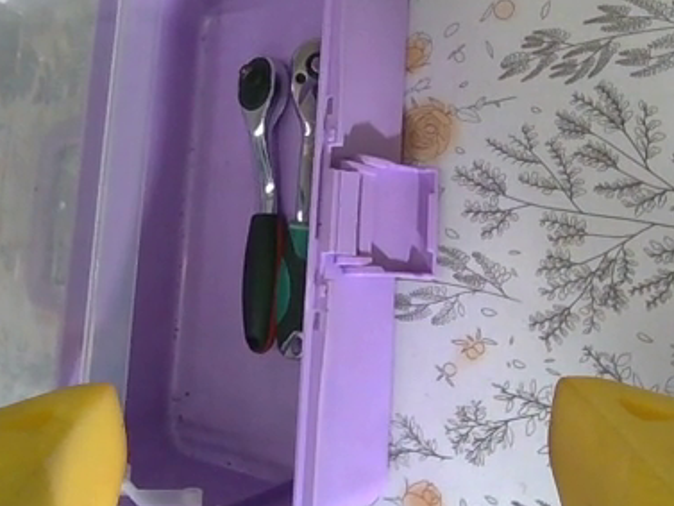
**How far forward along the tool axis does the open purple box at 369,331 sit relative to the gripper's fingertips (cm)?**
15.8

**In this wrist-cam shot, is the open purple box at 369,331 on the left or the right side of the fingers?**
right

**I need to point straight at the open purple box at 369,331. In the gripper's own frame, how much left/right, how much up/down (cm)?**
right: 1.7, down: 11.7

